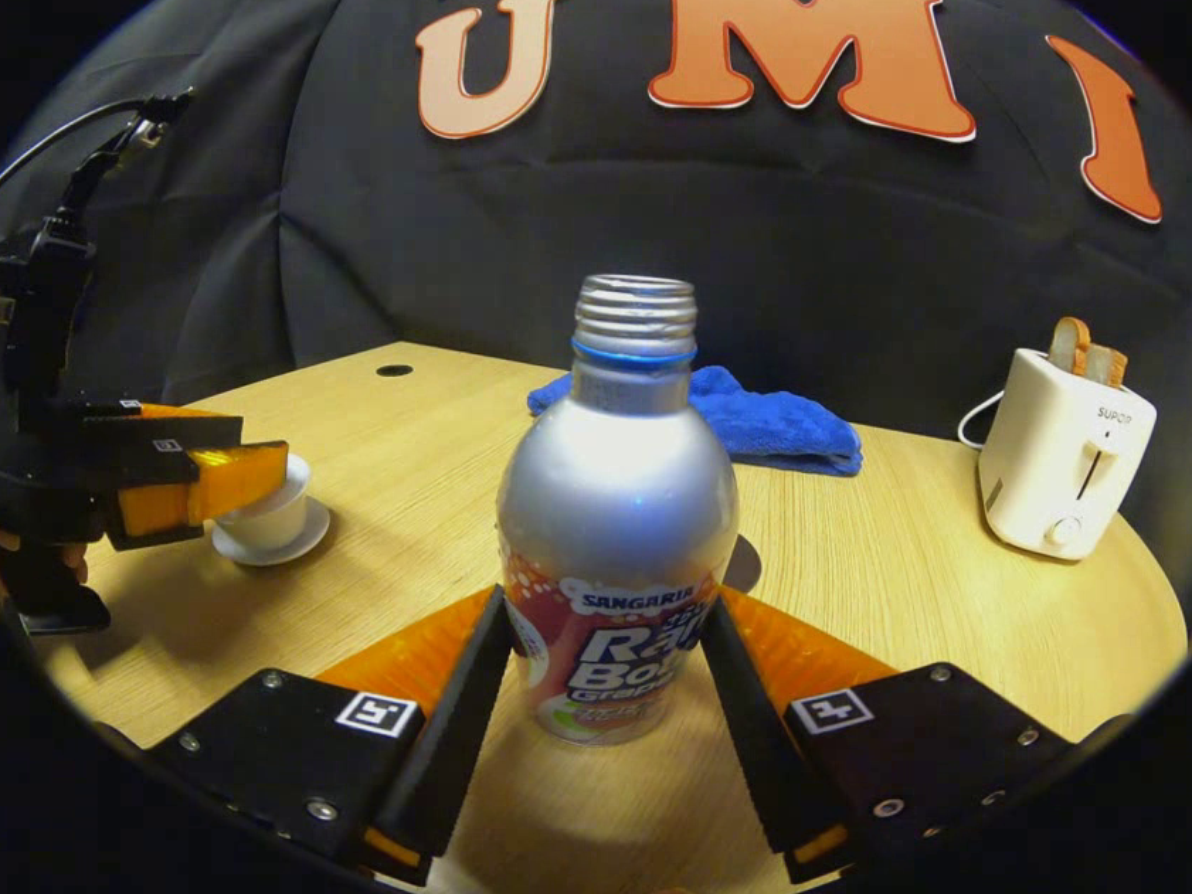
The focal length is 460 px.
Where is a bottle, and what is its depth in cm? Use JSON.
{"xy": [618, 481], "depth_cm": 8.6}
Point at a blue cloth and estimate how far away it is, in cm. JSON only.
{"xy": [776, 431], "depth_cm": 36.3}
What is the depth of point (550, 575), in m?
0.090
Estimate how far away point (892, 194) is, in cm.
30.9
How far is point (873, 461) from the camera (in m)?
0.367
